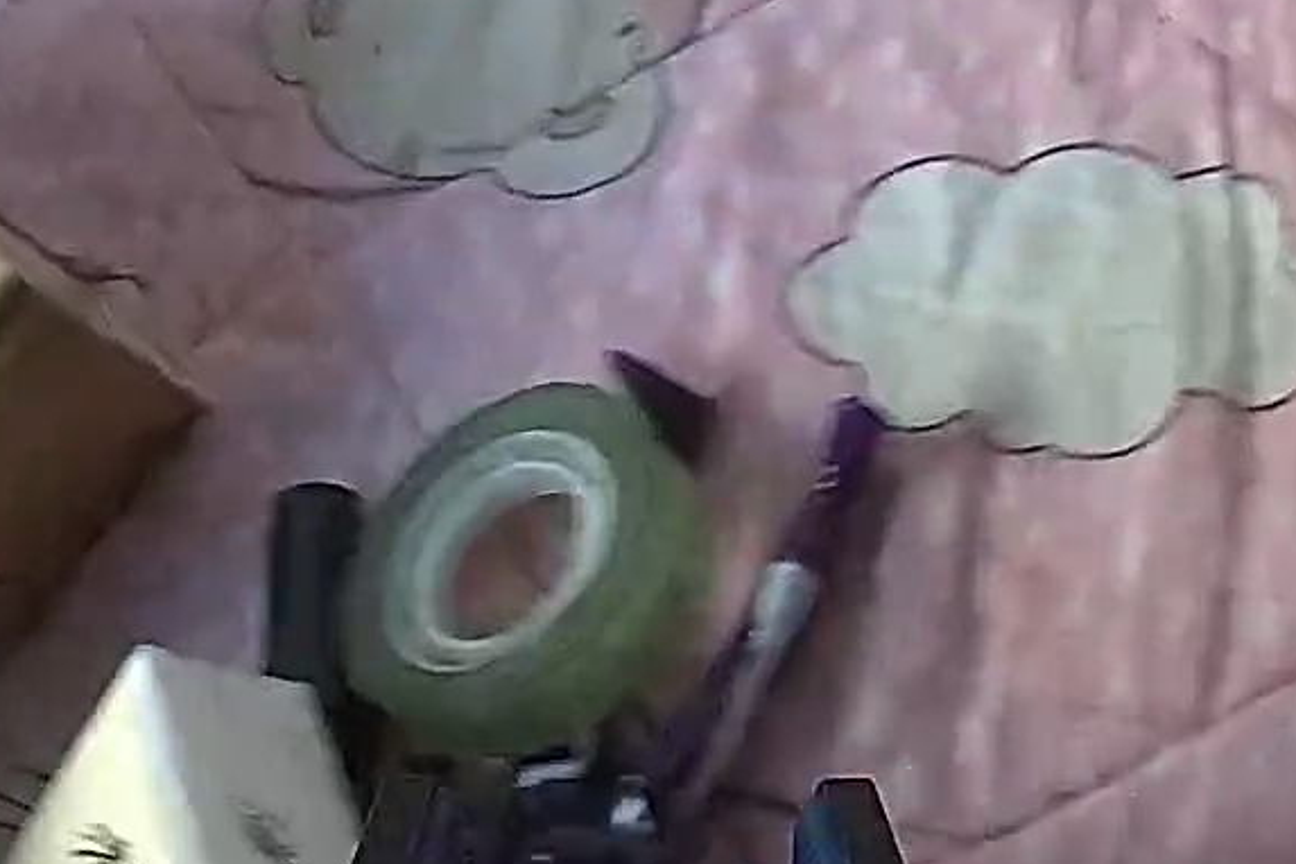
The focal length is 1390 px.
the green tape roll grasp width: 46 mm.
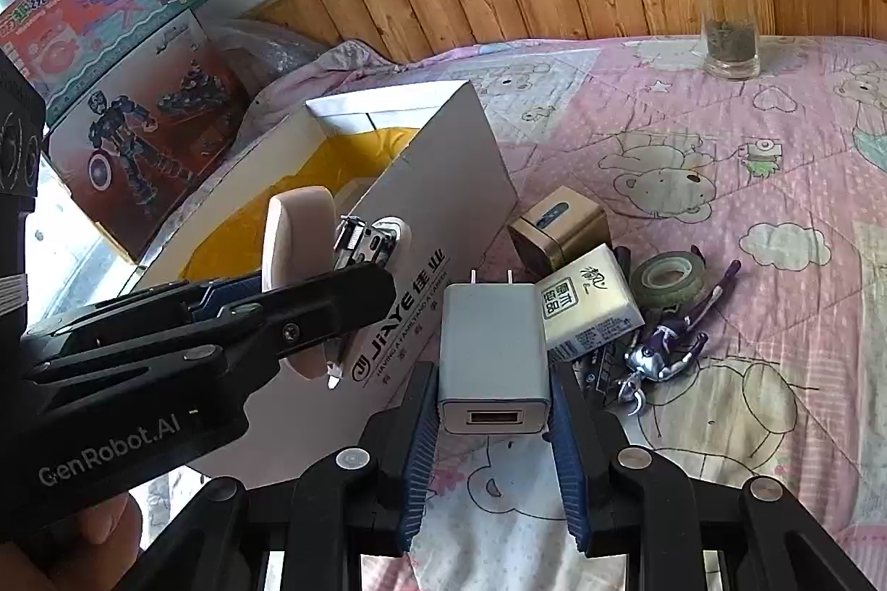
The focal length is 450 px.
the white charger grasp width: 29 mm.
